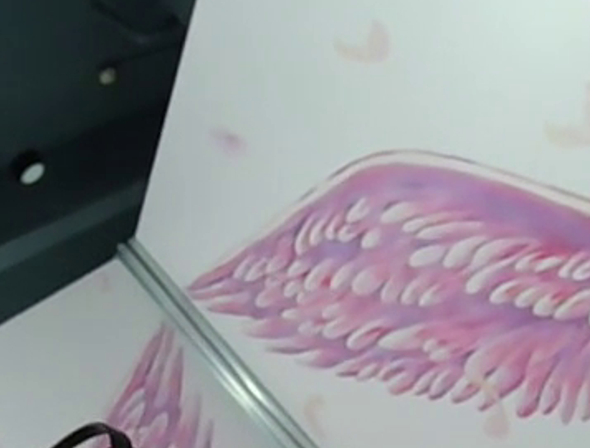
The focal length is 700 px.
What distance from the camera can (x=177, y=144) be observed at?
36.15 inches

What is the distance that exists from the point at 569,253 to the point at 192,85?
0.50 m

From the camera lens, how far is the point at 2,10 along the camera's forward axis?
2.54 metres

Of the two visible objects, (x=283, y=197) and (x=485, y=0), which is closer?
(x=485, y=0)

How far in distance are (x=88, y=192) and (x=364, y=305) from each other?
2.84 meters

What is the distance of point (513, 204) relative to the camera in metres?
0.59

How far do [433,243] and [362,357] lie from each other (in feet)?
0.65

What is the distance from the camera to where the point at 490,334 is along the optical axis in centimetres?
65.6

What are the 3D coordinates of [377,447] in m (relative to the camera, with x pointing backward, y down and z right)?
(-0.843, 0.276, 0.108)

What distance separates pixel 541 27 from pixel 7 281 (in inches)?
131.10

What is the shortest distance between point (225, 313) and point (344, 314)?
0.783ft

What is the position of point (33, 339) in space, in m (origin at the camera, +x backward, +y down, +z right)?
(-0.954, 0.166, -0.375)

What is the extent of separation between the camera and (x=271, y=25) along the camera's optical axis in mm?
712

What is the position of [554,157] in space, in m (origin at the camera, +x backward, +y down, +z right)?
(-0.541, -0.055, 0.214)

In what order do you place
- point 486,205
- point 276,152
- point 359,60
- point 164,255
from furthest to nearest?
point 164,255 > point 276,152 > point 359,60 > point 486,205

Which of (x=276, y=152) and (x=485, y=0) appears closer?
(x=485, y=0)

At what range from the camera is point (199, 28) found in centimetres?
79.5

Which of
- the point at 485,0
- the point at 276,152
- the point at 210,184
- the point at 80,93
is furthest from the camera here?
the point at 80,93

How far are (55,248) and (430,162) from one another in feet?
10.30

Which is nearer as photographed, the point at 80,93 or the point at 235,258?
the point at 235,258

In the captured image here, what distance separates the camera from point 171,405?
3.119ft

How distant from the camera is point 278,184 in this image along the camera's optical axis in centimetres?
80.4

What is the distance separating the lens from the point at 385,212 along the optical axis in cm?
70.0
